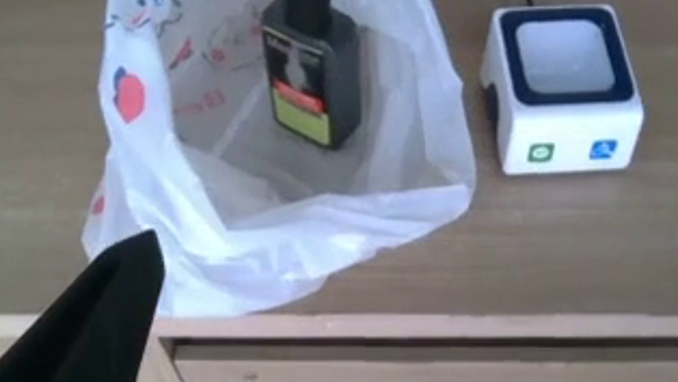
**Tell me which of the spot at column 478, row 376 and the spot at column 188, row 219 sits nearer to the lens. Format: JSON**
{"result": "spot at column 188, row 219"}

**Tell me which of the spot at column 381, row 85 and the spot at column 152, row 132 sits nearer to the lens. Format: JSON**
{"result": "spot at column 152, row 132"}

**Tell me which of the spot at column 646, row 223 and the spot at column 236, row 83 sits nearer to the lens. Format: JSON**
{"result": "spot at column 646, row 223"}

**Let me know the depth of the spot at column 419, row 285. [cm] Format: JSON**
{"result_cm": 47.4}

